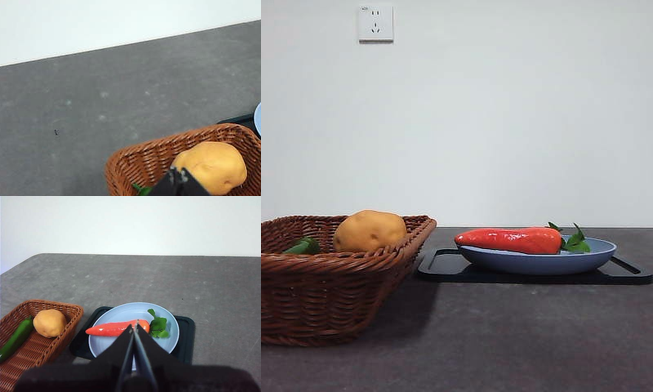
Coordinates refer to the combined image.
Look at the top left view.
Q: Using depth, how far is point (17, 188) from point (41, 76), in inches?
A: 12.0
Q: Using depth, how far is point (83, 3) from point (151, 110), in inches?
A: 12.1
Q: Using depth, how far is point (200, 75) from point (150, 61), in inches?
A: 4.8
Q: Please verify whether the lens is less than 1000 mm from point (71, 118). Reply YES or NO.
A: YES
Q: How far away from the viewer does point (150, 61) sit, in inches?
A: 29.2
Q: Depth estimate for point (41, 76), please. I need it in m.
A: 0.729
